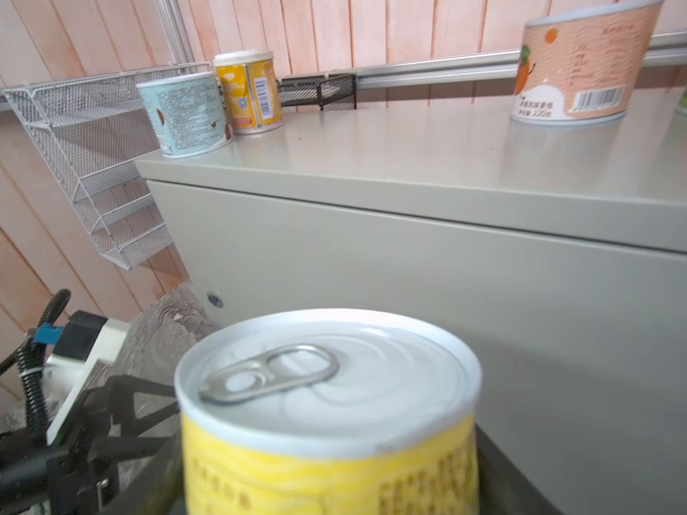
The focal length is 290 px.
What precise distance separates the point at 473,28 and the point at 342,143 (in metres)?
0.337

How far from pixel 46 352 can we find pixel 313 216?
0.259m

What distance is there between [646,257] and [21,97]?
29.14 inches

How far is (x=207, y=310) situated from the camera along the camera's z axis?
0.416 meters

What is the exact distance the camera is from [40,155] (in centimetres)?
47.4

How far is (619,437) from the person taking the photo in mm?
195

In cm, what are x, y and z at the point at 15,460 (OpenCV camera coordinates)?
(-25.2, 14.6, 20.7)

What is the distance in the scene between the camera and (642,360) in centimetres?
16.3

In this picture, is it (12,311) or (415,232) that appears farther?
(12,311)

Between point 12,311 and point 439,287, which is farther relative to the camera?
point 12,311

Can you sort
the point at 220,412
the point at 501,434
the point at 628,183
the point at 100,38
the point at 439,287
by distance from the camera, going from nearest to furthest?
the point at 220,412, the point at 628,183, the point at 439,287, the point at 501,434, the point at 100,38

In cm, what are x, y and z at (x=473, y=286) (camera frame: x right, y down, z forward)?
(8.0, 1.7, 18.7)

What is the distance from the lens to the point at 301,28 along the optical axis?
1.757 feet

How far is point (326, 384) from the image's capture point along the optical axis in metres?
0.078

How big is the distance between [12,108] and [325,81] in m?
0.507

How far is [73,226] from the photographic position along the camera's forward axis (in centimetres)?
55.9

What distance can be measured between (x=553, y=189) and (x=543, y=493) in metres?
0.253

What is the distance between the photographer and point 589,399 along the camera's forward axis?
190 millimetres

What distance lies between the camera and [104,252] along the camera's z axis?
58.3cm

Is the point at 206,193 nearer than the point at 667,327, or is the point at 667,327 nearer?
the point at 667,327

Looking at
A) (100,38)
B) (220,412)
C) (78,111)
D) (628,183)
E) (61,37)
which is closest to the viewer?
(220,412)

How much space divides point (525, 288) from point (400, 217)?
3.12 inches

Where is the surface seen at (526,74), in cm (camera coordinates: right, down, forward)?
(13.8, -13.0, 22.9)
